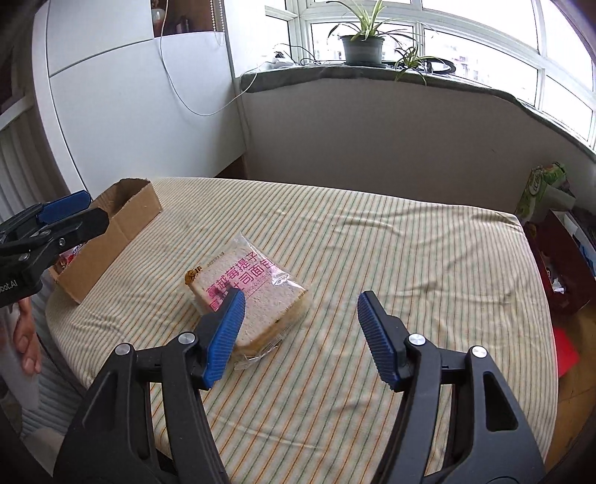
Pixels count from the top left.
**How far is the spot at pixel <332, 177> from me, looking through this camera?
(a) 0.451 meters
(b) 0.797 meters**
b

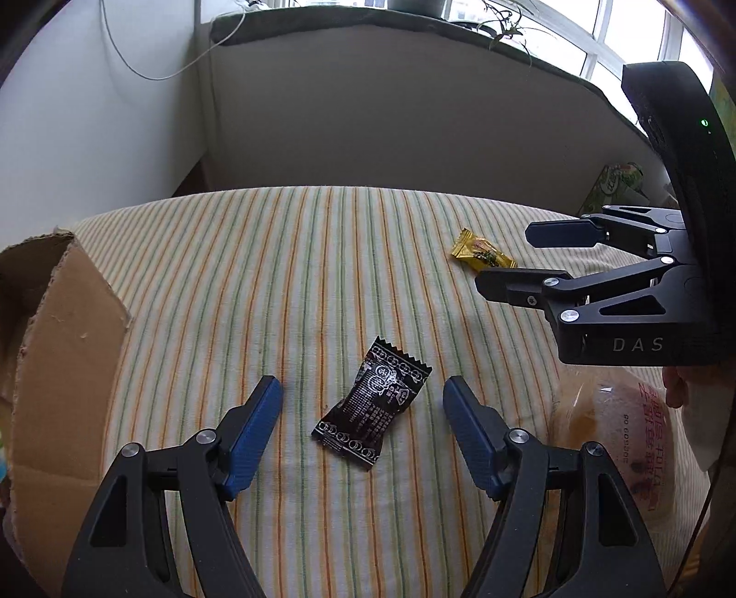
**How far is the spot at pixel <432, 104> from me, looking through this camera?
(a) 0.895 meters
(b) 0.464 meters**
b

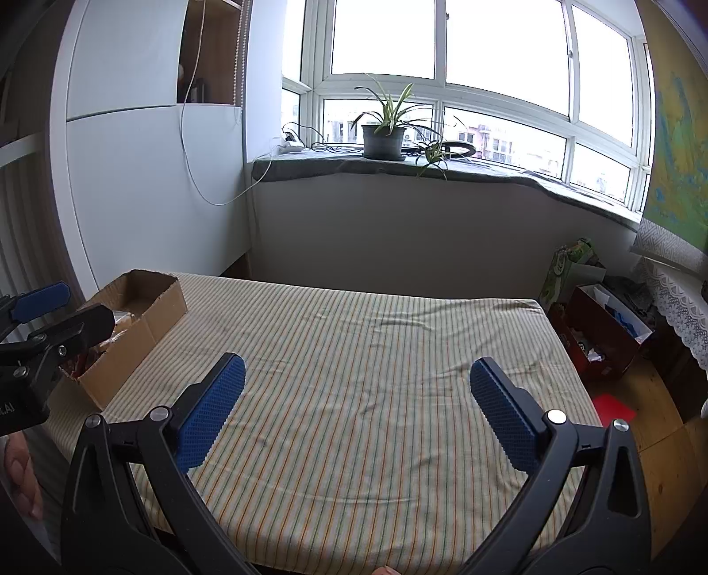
**How far is the spot at pixel <505, 183> from me, looking through this camera?
(a) 0.699 meters
(b) 0.386 meters
(c) 1.263 meters
(d) 0.214 meters**
a

